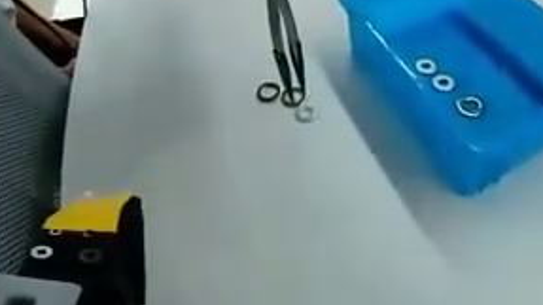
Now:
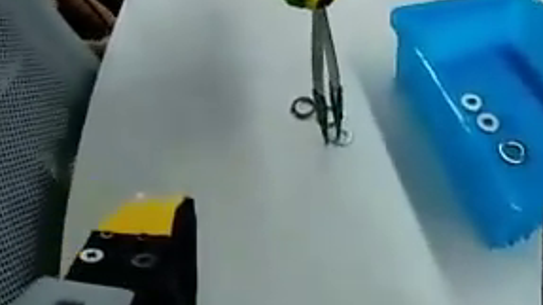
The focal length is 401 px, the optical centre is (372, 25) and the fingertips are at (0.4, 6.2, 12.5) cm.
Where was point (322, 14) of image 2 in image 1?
out of view
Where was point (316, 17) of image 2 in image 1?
out of view
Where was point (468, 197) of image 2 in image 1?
[433, 153]
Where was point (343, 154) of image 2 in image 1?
[309, 129]
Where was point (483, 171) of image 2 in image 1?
[444, 127]
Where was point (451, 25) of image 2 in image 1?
out of view
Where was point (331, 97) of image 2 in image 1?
[291, 54]
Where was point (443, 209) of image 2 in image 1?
[412, 167]
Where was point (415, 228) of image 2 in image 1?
[387, 187]
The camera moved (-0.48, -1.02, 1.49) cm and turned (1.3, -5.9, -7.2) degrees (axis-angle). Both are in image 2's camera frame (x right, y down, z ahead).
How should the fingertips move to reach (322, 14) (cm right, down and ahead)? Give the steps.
In image 1: out of view, so can't triangulate
Depth ≈ 18.9 cm
Right of the camera = (x - centre x) × depth / focal length = (322 - 372) × 18.9 / 401 = -2.4 cm
Down from the camera = (y - centre y) × depth / focal length = (14 - 25) × 18.9 / 401 = -0.5 cm
Offset = (right, down, depth) - fingertips = (-2.4, -0.5, 18.9) - (0.4, 6.2, 12.5) = (-2.8, -6.7, 6.4) cm
Would the fingertips close on that exact spot? no
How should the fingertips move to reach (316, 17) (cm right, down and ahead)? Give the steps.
In image 1: out of view, so can't triangulate
Depth ≈ 19.0 cm
Right of the camera = (x - centre x) × depth / focal length = (316 - 372) × 19.0 / 401 = -2.7 cm
Down from the camera = (y - centre y) × depth / focal length = (17 - 25) × 19.0 / 401 = -0.4 cm
Offset = (right, down, depth) - fingertips = (-2.7, -0.4, 19.0) - (0.4, 6.2, 12.5) = (-3.1, -6.6, 6.5) cm
Would the fingertips close on that exact spot? no
